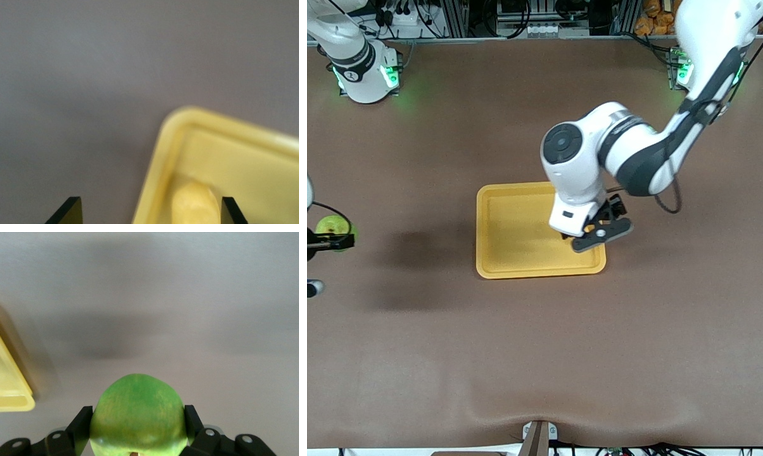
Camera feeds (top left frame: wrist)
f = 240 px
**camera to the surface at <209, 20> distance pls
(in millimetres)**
Looks like 295 millimetres.

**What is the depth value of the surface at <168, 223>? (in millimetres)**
It's about 303 millimetres away.

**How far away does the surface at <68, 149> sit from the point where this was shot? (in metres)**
0.353 metres from the camera.

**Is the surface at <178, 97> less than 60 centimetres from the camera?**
Yes.

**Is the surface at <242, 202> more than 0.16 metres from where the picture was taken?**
Yes.

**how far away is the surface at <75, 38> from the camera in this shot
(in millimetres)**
That's 353 millimetres.

